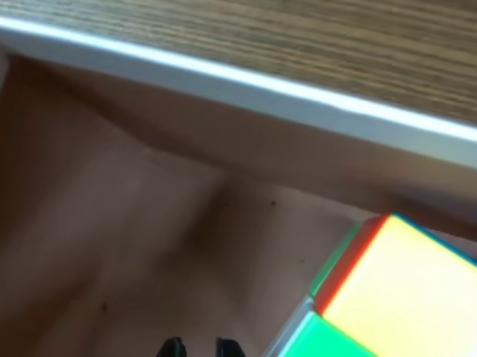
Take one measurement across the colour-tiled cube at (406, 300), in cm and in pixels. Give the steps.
Real size ~ 2.5 cm
Edge pixels: (370, 352), (444, 246)
Apparent size = sqrt((444 - 370)**2 + (352 - 246)**2) = 129 px
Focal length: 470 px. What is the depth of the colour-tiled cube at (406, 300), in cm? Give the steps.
Depth = focal length * real size / apparent size = 470 * 2.5 / 129 = 9.1 cm
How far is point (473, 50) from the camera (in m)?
0.143
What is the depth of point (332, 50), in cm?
15.1
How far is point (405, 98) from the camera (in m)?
0.145
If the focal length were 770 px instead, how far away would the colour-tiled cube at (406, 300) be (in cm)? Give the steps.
Depth = focal length * real size / apparent size = 770 * 2.5 / 129 = 14.9 cm
